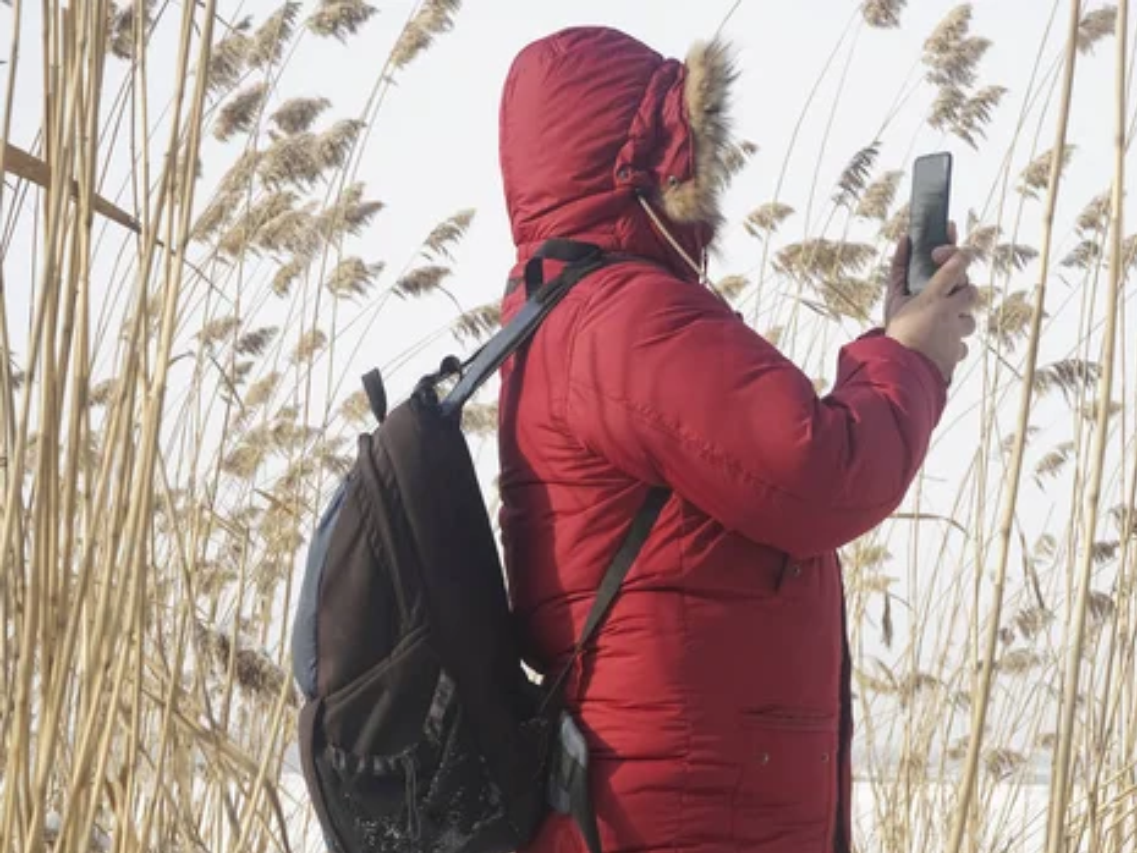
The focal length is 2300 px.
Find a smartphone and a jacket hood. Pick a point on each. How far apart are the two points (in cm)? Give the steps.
Smartphone: pixel (927, 213), depth ≈ 233.5 cm
Jacket hood: pixel (617, 142), depth ≈ 231.1 cm
Offset across the image ≈ 32.1 cm
Depth offset = 233.5 - 231.1 = 2.4 cm
Distance = √(offset across the image² + depth offset²) = √(32.1² + 2.4²) = 32.2 cm
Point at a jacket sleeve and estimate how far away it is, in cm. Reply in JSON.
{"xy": [746, 414], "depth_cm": 212.4}
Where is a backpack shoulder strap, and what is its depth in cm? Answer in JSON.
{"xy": [575, 749], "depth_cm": 218.5}
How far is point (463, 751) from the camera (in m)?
2.187
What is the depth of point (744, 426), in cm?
212.1
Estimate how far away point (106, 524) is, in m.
2.147
